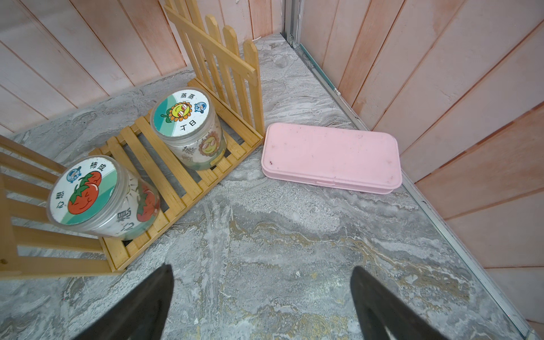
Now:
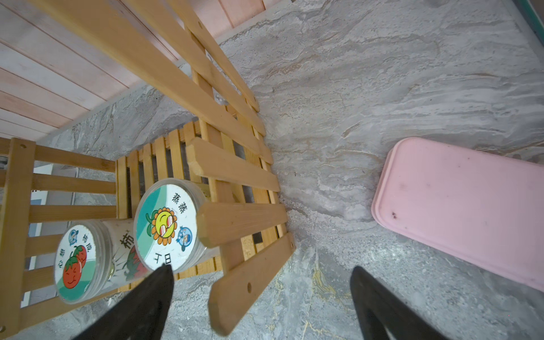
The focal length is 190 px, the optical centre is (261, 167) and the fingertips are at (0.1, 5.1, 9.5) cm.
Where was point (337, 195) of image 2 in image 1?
[241, 167]
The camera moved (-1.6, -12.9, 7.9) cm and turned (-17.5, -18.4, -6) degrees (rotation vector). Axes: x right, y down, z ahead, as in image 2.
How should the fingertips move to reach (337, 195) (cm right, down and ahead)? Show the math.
Same point in image 1: (241, 167)
Lens distortion: small
Without the rotation = (241, 167) rotated by (17.5, 18.4, 6) degrees = (307, 107)
Disparity in y = 107 - 195 = -88 px
Pixels from centre = 107 - 167 = -60 px
Depth = (focal length * move down - pixels from centre * move ahead) / disparity = (190 * (-12.9) - (-60) * 7.9) / (-88) = (-2451 - (-474)) / (-88) = -1977 / (-88) = 22.5 cm
Right of the camera: about 9.0 cm
Down from the camera: about 3.1 cm
From the fingertips = (right, down, depth) - fingertips = (9.0, 3.1, 22.5) - (0.1, 5.1, 9.5) = (8.9, -2.0, 13.0) cm
If I closed now, would that point be between the fingertips? no
